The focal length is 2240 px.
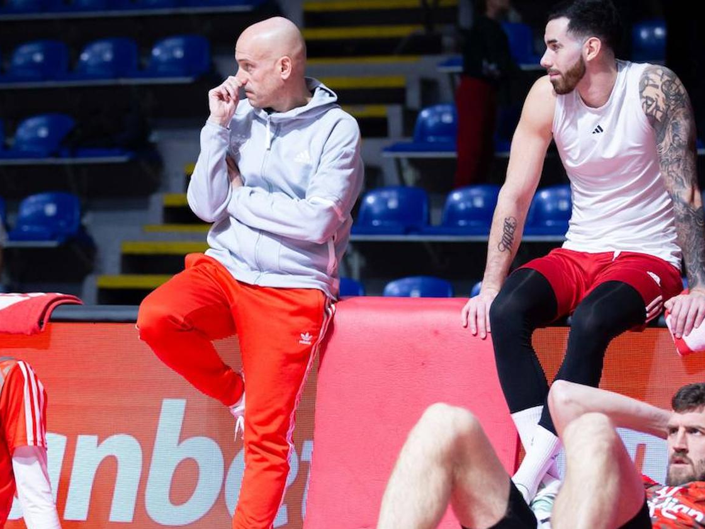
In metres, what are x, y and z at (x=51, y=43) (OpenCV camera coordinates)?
(-2.49, -1.83, 18.57)

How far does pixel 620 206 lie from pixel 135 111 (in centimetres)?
954

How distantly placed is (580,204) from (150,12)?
11029mm

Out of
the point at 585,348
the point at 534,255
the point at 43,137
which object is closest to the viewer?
the point at 585,348

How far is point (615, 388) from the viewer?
24.4ft

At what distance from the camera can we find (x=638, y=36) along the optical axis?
1543 centimetres

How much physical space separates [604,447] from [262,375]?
8.39 feet

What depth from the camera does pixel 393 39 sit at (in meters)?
17.8

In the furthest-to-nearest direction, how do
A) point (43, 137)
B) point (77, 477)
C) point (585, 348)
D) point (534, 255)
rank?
point (43, 137)
point (534, 255)
point (77, 477)
point (585, 348)

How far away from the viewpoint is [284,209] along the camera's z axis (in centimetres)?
734

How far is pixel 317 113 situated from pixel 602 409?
88.6 inches

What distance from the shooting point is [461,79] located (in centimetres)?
1493

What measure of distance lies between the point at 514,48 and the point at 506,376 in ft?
31.1

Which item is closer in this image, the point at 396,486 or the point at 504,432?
the point at 396,486

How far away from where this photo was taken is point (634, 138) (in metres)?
7.32

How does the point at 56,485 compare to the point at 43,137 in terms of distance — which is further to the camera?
the point at 43,137

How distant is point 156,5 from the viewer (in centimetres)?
1824

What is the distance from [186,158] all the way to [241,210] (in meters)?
9.61

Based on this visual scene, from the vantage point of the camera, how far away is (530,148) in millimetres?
7717

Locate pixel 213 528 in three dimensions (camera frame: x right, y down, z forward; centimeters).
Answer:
(-50, 94, 801)

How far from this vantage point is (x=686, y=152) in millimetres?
7117

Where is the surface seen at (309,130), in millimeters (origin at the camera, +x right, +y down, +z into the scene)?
(-147, -457, 7660)

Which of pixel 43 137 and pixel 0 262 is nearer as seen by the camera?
pixel 0 262
